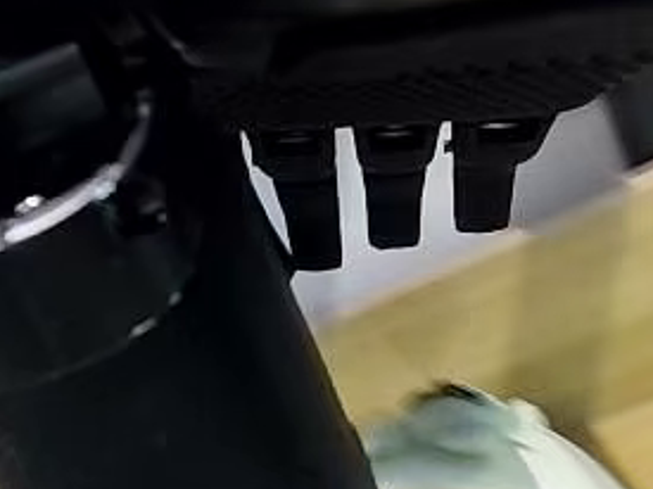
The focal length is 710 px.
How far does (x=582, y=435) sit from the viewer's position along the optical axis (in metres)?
0.245

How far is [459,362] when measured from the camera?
0.799 feet

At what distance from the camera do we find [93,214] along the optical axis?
55 millimetres

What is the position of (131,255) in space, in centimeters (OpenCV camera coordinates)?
(-1.6, 0.1, 5.7)

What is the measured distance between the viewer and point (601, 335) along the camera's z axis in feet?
0.785

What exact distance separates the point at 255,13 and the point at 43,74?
0.67 inches

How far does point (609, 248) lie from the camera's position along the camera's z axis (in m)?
0.236

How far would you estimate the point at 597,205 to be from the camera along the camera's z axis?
237mm

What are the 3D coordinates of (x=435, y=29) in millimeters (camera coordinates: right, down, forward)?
(8, -16, 56)

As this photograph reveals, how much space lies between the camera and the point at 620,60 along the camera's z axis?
0.065 m

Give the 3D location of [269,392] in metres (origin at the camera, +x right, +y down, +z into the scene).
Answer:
(-0.006, 0.014, 0.068)

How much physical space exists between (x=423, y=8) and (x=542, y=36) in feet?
0.036

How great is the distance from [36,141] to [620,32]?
0.155 ft

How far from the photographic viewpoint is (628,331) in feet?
0.783

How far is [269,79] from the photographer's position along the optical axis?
6.2 centimetres
